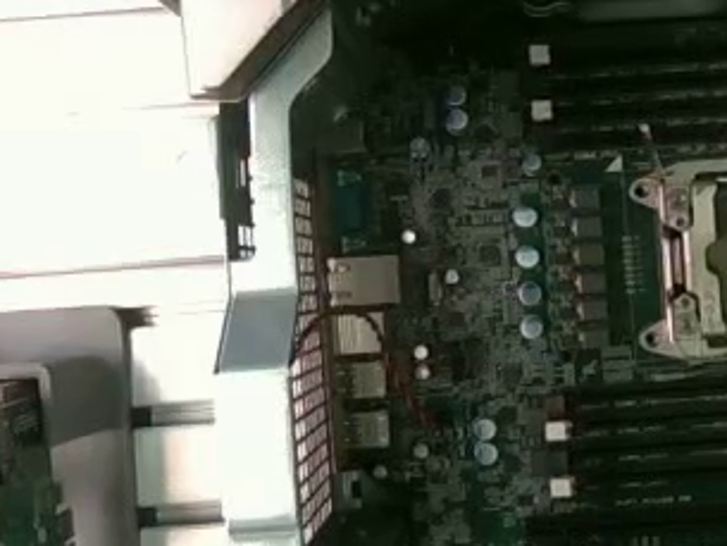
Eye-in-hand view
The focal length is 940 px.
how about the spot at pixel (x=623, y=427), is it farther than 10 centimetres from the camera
yep

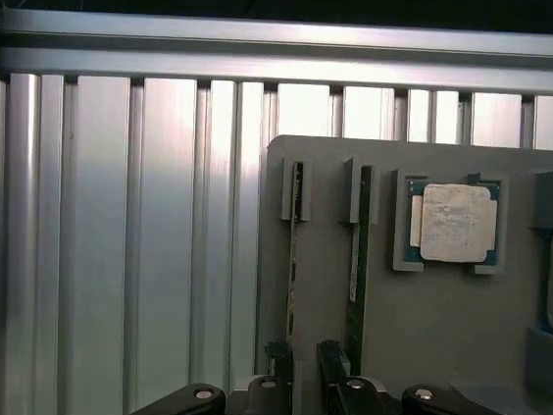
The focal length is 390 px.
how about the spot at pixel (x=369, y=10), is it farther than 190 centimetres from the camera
nope

